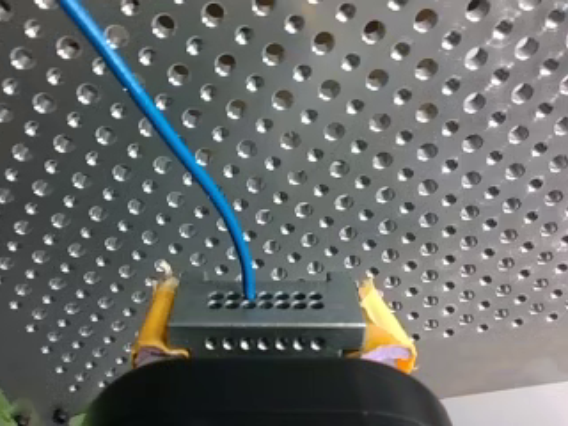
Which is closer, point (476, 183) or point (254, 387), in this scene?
point (254, 387)

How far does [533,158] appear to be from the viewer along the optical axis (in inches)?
10.14

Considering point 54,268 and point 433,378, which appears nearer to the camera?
point 54,268

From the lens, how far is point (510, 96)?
23.8 cm

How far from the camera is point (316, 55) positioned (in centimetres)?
22.2

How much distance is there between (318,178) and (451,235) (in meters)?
0.080

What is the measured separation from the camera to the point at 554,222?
0.930ft

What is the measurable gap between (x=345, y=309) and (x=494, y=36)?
0.160 meters

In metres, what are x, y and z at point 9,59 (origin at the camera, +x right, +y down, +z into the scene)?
(-0.112, -0.063, 0.215)

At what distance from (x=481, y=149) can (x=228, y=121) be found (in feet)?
0.385

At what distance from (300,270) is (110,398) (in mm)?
217

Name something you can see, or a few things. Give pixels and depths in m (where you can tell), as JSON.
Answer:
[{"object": "blue cable", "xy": [173, 141]}, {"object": "grey perforated connector", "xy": [267, 331], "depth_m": 0.106}, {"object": "perforated table", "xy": [451, 134], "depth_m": 0.247}]

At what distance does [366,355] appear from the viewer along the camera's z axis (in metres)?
0.110

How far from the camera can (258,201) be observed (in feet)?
0.865

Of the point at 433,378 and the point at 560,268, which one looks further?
the point at 433,378

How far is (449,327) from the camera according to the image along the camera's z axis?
0.327 m

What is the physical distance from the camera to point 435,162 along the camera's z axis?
256 millimetres

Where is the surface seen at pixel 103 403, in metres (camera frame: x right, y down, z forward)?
(-0.027, 0.029, 0.079)
